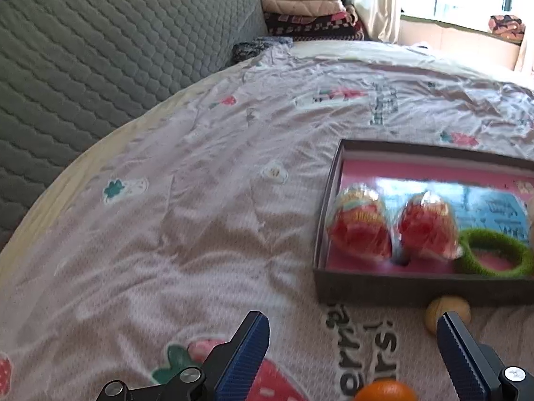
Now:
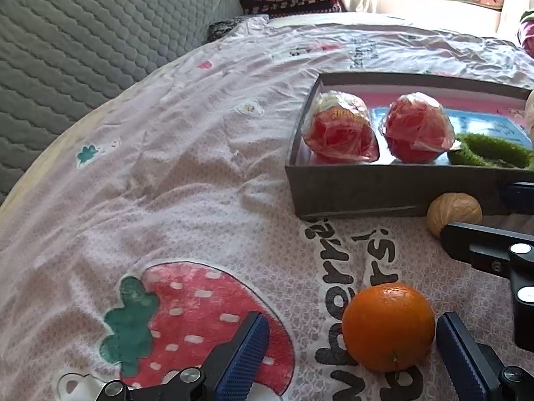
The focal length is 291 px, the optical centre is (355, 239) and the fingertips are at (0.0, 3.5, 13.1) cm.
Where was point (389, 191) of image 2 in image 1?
[396, 290]
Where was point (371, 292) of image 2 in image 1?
[374, 387]
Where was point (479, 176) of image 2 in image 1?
[473, 284]
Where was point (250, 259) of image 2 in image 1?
[281, 344]
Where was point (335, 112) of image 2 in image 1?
[356, 215]
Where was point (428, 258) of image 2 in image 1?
[421, 352]
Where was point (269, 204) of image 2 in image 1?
[295, 290]
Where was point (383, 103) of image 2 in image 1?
[399, 174]
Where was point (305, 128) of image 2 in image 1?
[329, 220]
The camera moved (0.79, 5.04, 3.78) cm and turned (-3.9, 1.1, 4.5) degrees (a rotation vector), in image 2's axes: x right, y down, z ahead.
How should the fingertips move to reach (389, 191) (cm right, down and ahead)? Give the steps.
Match in image 1: (396, 290)
Lens distortion: small
Corrected for the turn = (396, 290) rotated by (3.9, -1.1, -4.5) degrees = (393, 267)
Disparity in y = 267 - 191 = 76 px
Pixels from centre = 267 - 239 = 28 px
Depth = (focal length · move down - pixels from centre · move ahead) / disparity = (291 · 5.04 - 28 · 3.78) / 76 = (1466.64 - 105.84) / 76 = 1360.8 / 76 = 17.9 cm
Right of the camera = (x - centre x) · depth / focal length = (389 - 355) · 17.9 / 291 = 2.1 cm
Down from the camera = (y - centre y) · depth / focal length = (191 - 239) · 17.9 / 291 = -3.0 cm
Offset = (right, down, depth) - fingertips = (2.1, -3.0, 17.9) - (0.0, 3.5, 13.1) = (2.1, -6.5, 4.8) cm
If I closed now, would that point be between the fingertips? no
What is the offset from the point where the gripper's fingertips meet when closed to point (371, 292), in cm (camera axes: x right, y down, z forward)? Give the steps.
Match in image 1: (374, 387)
Lens distortion: too large to triangulate
Depth by eye ≈ 11.4 cm
Right of the camera = (x - centre x) · depth / focal length = (371 - 355) · 11.4 / 291 = 0.6 cm
Down from the camera = (y - centre y) · depth / focal length = (292 - 239) · 11.4 / 291 = 2.1 cm
Offset = (right, down, depth) - fingertips = (0.6, 2.1, 11.4) - (0.0, 3.5, 13.1) = (0.6, -1.4, -1.7) cm
If I closed now, would that point be between the fingertips? maybe
